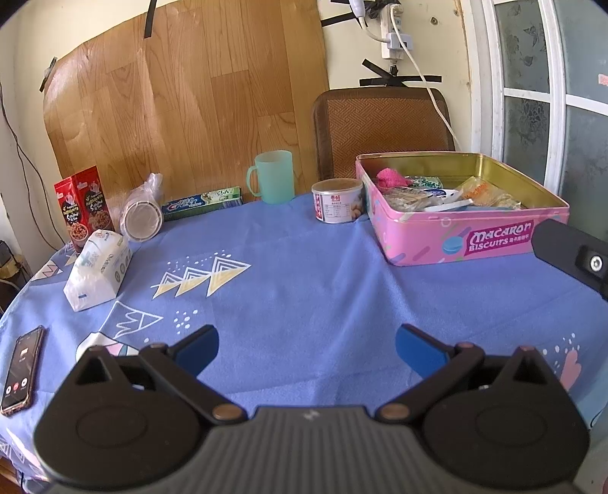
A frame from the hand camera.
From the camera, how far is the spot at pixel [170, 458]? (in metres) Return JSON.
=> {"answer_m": 0.040}
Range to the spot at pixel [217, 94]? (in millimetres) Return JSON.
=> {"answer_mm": 561}
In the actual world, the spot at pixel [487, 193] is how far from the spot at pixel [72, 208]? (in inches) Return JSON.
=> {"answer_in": 33.5}
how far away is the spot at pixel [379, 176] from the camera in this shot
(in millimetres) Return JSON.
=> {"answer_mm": 477}
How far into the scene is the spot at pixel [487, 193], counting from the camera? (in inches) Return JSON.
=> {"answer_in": 16.8}
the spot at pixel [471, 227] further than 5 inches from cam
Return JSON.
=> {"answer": true}
